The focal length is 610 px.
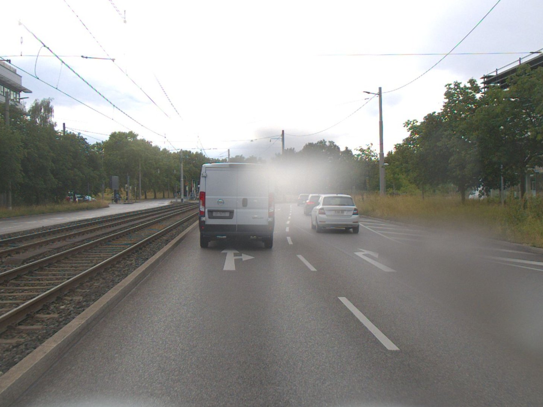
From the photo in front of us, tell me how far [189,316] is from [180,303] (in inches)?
36.4

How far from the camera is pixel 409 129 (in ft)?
155

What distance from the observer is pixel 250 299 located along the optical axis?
8.78 m

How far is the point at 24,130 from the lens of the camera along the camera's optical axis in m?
62.6

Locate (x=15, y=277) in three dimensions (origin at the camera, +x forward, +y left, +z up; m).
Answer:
(11.14, 4.75, -1.31)

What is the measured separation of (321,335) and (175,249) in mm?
9707

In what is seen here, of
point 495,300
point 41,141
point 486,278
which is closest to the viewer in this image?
point 495,300

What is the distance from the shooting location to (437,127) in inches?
1384

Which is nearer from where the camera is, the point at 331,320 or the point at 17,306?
the point at 331,320

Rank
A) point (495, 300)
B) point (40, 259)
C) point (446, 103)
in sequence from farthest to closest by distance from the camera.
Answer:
point (446, 103) > point (40, 259) > point (495, 300)

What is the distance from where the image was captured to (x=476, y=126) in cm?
2595

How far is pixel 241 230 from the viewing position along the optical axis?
15.4 m

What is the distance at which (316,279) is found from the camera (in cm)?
1077

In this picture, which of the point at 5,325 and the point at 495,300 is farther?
the point at 495,300

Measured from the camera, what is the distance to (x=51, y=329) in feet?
20.8

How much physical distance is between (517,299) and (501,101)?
19484 mm

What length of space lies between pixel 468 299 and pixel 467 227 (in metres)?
14.0

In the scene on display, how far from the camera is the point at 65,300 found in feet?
28.2

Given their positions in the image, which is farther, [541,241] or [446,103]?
[446,103]

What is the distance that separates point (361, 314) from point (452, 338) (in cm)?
139

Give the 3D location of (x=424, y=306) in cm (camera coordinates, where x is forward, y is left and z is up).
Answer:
(844, -210, -135)

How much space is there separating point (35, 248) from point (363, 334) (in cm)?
1305

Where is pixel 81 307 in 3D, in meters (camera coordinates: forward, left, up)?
(7.68, 2.42, -1.26)
